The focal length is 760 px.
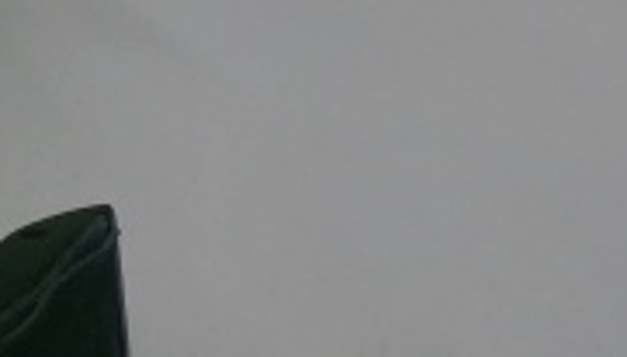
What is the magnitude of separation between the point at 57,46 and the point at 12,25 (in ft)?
0.064

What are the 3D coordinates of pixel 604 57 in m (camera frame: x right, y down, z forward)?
(0.137, -0.057, 0.345)

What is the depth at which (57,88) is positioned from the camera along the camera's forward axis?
0.250 m

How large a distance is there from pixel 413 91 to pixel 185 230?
4.65 inches

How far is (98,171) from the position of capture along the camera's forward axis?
22.4 centimetres

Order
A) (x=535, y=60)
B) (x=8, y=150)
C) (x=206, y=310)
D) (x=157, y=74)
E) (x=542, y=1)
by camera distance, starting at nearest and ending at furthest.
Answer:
(x=206, y=310)
(x=8, y=150)
(x=157, y=74)
(x=535, y=60)
(x=542, y=1)

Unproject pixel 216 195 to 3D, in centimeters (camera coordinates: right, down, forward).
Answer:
(-2.8, 0.5, 22.4)

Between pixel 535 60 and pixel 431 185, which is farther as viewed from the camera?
pixel 535 60

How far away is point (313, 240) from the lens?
217 mm

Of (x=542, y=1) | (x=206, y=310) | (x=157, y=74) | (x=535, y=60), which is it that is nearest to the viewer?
(x=206, y=310)

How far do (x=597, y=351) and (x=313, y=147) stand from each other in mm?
109

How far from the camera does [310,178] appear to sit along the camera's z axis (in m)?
0.239

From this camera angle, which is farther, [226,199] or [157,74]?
[157,74]

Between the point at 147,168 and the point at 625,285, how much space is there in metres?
0.150

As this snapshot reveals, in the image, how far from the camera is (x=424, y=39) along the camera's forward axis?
1.060 ft

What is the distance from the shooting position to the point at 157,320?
7.36 inches

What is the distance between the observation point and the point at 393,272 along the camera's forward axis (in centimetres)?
21.4

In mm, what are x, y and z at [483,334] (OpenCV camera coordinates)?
(46, 42, 201)

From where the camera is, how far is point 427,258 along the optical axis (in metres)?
0.220

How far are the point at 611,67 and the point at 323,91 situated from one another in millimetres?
148

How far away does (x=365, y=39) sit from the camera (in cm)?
31.3

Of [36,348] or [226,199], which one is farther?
[226,199]

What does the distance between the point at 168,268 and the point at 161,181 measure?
0.034m
